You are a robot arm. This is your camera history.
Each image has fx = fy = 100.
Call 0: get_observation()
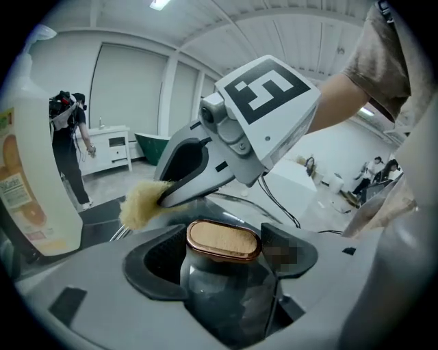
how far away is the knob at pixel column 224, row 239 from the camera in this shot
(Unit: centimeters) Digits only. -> 6
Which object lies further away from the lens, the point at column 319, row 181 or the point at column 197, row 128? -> point at column 319, row 181
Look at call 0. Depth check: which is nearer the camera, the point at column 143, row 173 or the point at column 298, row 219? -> point at column 298, row 219
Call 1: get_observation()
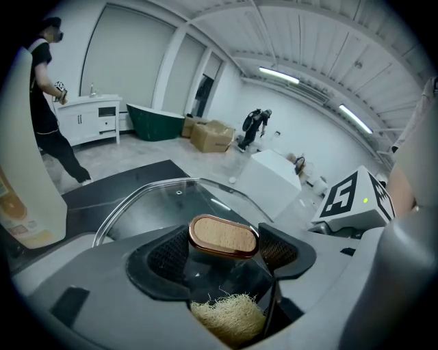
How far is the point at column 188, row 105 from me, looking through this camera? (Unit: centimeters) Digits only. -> 269
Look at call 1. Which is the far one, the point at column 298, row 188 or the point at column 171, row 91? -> point at column 171, row 91
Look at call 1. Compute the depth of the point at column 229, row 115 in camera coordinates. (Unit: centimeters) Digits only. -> 433
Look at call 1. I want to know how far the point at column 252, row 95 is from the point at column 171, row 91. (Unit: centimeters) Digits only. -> 331
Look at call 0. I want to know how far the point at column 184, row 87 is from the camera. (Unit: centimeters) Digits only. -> 233
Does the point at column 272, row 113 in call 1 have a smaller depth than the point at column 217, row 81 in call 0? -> no
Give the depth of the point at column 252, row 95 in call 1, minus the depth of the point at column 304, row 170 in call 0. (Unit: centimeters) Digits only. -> 210
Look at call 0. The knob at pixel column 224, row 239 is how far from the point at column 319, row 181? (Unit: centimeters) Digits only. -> 388
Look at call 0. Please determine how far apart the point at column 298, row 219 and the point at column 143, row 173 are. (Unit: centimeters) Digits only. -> 260
